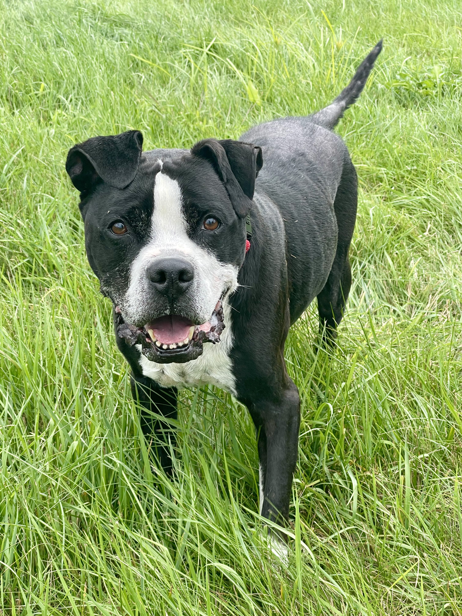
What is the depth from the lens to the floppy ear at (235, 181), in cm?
120.5
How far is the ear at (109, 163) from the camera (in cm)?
119.5
